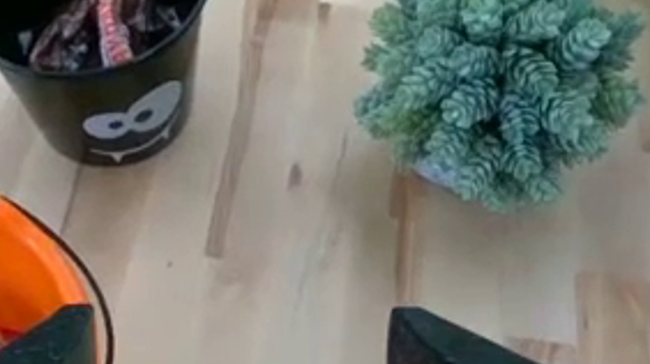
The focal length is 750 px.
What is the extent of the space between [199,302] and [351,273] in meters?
0.09

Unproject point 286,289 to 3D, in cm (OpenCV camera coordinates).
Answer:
(-2.4, 6.4, 45.2)

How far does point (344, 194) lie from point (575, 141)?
0.15m

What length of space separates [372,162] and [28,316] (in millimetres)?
243

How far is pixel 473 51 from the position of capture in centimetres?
39.2

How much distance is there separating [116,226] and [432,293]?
197 millimetres

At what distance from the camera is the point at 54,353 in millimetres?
81

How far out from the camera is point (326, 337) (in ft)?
1.44

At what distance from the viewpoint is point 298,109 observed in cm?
52.1

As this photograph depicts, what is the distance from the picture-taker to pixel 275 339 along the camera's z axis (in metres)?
0.43

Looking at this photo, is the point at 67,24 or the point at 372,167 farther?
the point at 372,167

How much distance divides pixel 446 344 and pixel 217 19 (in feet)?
1.62

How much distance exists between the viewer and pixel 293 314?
1.458 feet

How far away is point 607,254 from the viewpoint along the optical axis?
1.591ft

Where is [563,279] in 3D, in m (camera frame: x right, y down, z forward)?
(0.137, 0.058, 0.474)

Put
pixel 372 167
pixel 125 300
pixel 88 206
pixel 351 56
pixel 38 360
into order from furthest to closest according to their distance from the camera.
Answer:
pixel 351 56
pixel 372 167
pixel 88 206
pixel 125 300
pixel 38 360

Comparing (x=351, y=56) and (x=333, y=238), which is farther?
(x=351, y=56)

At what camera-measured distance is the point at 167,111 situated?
459mm

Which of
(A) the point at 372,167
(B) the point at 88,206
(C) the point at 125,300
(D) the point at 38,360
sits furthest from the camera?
(A) the point at 372,167

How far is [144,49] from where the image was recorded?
460 mm

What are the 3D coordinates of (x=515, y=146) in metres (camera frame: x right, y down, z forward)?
(0.092, -0.017, 0.400)

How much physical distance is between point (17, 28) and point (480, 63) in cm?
28.9

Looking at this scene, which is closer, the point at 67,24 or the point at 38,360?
the point at 38,360
